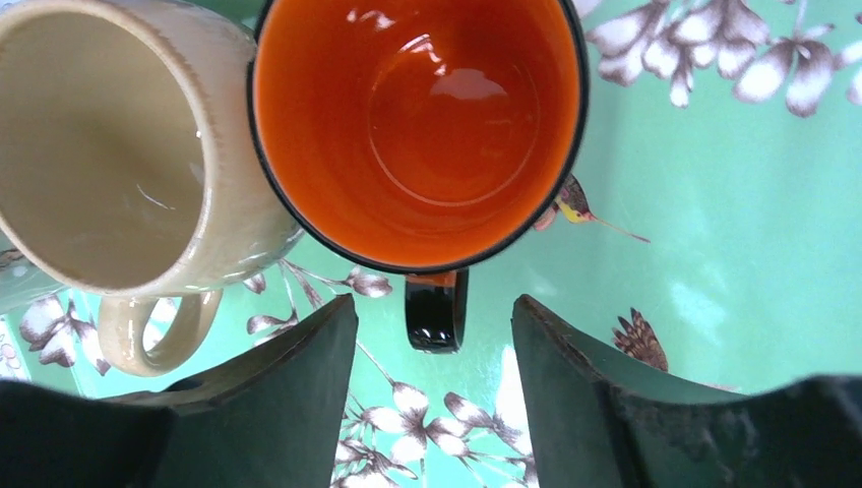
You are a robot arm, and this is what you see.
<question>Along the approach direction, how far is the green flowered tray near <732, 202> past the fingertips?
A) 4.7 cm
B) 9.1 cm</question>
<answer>A) 4.7 cm</answer>
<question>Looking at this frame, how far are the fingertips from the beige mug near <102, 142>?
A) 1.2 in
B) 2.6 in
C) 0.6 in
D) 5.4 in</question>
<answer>D) 5.4 in</answer>
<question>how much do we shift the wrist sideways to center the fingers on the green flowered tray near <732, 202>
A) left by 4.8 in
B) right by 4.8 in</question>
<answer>B) right by 4.8 in</answer>
